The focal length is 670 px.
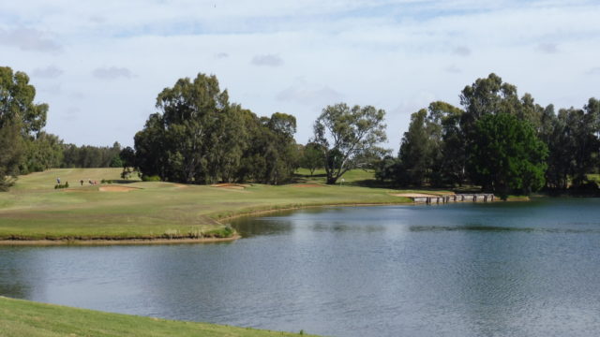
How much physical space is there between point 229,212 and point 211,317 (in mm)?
43988

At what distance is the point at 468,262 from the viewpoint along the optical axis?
39969 mm

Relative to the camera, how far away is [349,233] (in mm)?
55781

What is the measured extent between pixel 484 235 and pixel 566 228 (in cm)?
1077

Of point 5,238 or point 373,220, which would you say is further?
point 373,220

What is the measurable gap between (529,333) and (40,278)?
76.5ft

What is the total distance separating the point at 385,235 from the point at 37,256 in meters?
26.9

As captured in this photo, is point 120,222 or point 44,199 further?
point 44,199

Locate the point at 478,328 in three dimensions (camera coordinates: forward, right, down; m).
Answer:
(24.75, 6.59, 5.89)

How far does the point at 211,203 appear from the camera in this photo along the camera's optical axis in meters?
77.8

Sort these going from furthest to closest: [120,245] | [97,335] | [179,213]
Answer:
[179,213]
[120,245]
[97,335]

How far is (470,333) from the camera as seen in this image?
23969mm

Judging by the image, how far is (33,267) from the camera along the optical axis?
36.7 meters

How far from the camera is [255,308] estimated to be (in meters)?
27.4

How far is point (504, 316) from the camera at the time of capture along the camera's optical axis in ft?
86.8

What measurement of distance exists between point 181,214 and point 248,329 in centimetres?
3856

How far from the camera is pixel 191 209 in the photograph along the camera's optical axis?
67812mm

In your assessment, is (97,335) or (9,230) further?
(9,230)

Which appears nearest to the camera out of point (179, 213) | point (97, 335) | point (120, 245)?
point (97, 335)

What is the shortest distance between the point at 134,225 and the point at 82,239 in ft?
17.4

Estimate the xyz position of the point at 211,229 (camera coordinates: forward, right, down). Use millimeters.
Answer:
(50844, -6711, 4652)

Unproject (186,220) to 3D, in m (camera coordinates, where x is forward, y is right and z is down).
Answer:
(55.44, -9.41, 4.30)

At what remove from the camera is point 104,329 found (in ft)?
62.2
